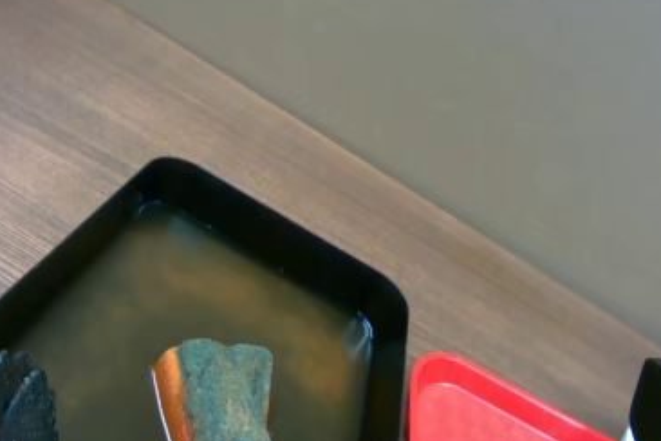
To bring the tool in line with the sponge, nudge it left.
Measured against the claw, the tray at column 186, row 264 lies left.
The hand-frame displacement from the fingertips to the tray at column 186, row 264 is 0.096 m to the left, 0.130 m down and 0.232 m forward.
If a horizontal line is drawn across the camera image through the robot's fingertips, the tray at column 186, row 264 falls above it.
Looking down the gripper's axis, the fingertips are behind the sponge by 0.132 m.
